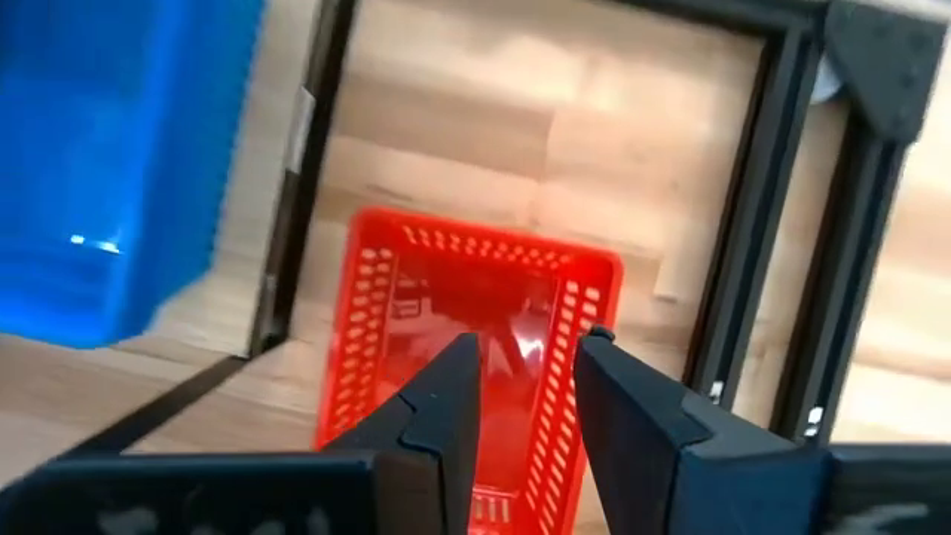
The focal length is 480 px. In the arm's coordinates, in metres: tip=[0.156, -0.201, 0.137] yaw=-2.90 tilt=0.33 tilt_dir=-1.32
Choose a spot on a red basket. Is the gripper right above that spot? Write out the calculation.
Red basket: pixel (443, 277)
Where the gripper would land: (504, 296)
Offset right in the image ≈ -0.033 m
Offset up in the image ≈ 0.011 m
Image right, in the arm's axes = (cos(yaw), sin(yaw)) = (cos(-2.90), sin(-2.90)) = (-0.971, -0.239)
Image up, in the arm's axes = (-sin(yaw), cos(yaw)) = (0.239, -0.971)
Move = offset right × image right + offset up × image up = -0.033 × (-0.971, -0.239) + 0.011 × (0.239, -0.971) = (0.035, -0.003) m
Goal = tip + move = (0.156, -0.201) + (0.035, -0.003) = (0.191, -0.204) m
Length of the move = √(0.035² + (-0.003)²) = 0.035 m
Lined up (within 0.02 m)? 0.035 ≥ 0.02, so no
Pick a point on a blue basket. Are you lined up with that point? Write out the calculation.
Blue basket: pixel (124, 69)
Where the gripper would land: (504, 296)
Offset right in the image ≈ -0.169 m
Offset up in the image ≈ 0.103 m
Image right, in the arm's axes = (cos(yaw), sin(yaw)) = (cos(-2.90), sin(-2.90)) = (-0.971, -0.239)
Image up, in the arm's axes = (-sin(yaw), cos(yaw)) = (0.239, -0.971)
Move = offset right × image right + offset up × image up = -0.169 × (-0.971, -0.239) + 0.103 × (0.239, -0.971) = (0.189, -0.060) m
Goal = tip + move = (0.156, -0.201) + (0.189, -0.060) = (0.345, -0.261) m
Length of the move = √(0.189² + (-0.060)²) = 0.198 m
Lined up (within 0.02 m)? 0.198 ≥ 0.02, so no
